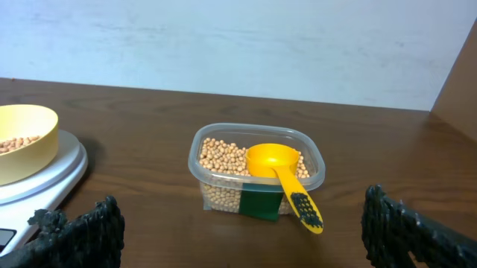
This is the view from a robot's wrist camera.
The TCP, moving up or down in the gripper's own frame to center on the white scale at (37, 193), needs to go 105 mm down.
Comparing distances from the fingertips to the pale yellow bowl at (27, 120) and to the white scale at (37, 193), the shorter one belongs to the white scale.
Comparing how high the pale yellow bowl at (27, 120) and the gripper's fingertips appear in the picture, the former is higher.
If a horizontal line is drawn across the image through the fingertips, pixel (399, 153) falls above it.
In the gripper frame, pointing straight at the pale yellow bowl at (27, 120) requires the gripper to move down.
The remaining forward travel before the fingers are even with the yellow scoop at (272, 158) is 203 mm.
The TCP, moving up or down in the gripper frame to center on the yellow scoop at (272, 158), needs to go 92 mm down.
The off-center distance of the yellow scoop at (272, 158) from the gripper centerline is 46 mm right.
